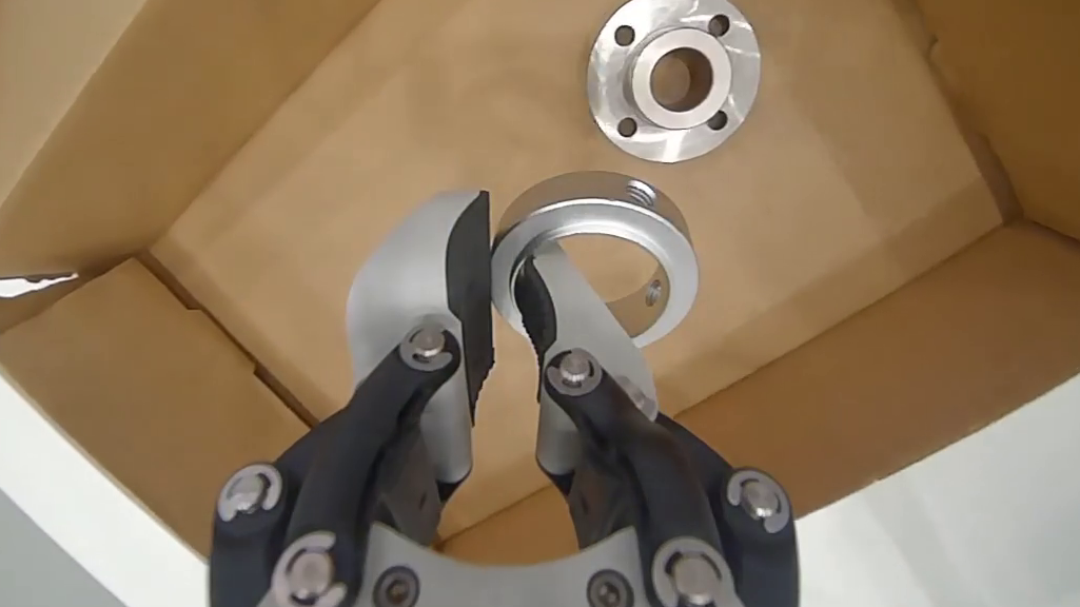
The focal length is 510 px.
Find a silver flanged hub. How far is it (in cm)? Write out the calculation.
Position in the image: (673, 70)
Edge pixels: (588, 74), (759, 74)
Size in the image = 759 - 588 = 171 px
True size ≈ 5.6 cm
Depth = focal length × true size / size in the image = 510 × 5.6 / 171 = 16.7 cm
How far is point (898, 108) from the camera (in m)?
0.16
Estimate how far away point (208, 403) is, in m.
0.21
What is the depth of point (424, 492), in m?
0.08
